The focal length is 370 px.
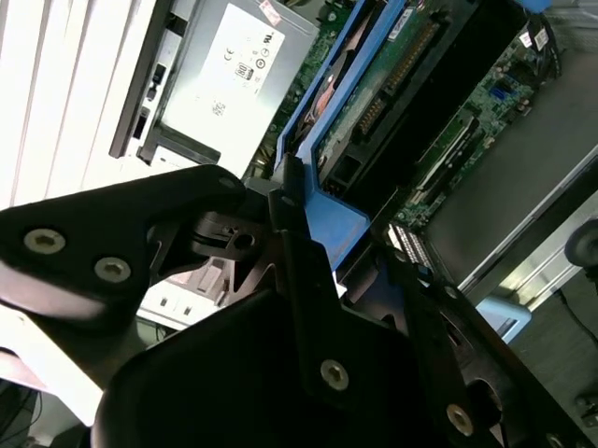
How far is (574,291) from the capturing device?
1.700 m

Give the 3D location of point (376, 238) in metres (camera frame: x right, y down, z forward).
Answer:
(0.028, 0.006, 0.132)

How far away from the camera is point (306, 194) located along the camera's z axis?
0.132 m

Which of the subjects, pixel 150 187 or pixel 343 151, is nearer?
pixel 150 187

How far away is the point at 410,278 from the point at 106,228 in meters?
0.085

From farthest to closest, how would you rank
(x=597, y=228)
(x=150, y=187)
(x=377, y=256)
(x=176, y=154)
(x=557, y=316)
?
(x=557, y=316) → (x=597, y=228) → (x=176, y=154) → (x=377, y=256) → (x=150, y=187)

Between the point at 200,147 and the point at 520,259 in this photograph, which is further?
the point at 520,259

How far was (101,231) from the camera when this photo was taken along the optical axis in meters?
0.074

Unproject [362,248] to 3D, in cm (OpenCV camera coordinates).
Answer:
(2.4, 1.0, 13.6)

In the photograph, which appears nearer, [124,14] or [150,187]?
[150,187]

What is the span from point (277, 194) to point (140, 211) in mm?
44

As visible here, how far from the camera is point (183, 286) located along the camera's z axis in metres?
0.559

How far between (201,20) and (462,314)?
0.245 m

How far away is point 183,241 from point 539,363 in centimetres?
230.8

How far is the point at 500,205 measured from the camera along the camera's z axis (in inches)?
14.39

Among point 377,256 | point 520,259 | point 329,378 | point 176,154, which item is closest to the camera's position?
point 329,378

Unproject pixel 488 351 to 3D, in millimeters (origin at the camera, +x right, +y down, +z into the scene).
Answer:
(52, 36, 101)

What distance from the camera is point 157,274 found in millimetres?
94

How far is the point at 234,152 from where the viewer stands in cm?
29.9

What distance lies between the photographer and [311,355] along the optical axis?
0.067 metres

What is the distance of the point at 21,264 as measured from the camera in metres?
0.062

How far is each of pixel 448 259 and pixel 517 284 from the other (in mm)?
242

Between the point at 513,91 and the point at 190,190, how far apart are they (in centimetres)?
43.2
